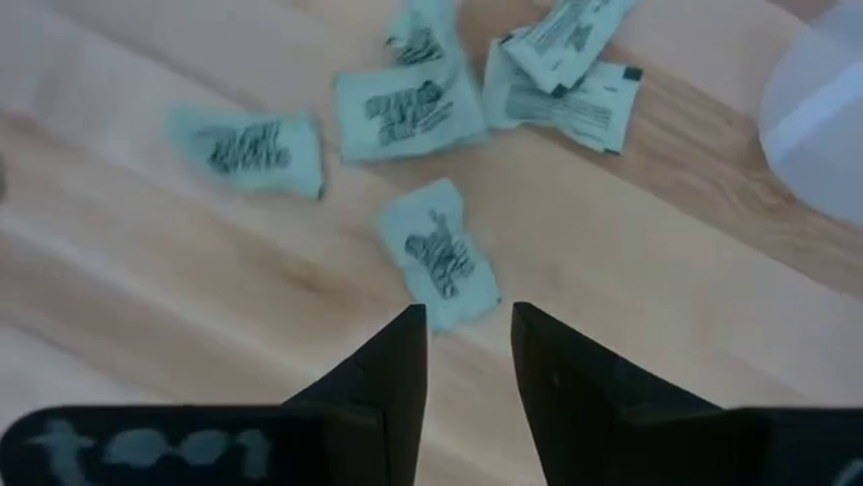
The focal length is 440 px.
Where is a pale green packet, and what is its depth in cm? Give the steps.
Location: (588, 114)
Endpoints: (486, 83), (630, 112)
Apparent size = √((630 - 486)² + (112 - 83)²) = 147 px
Real size ≈ 6.0 cm
Depth = focal length · real size / apparent size = 440 · 6.0 / 147 = 18.0 cm
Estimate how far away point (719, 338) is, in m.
0.18
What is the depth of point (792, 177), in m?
0.18
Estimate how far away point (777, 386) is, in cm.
18.6
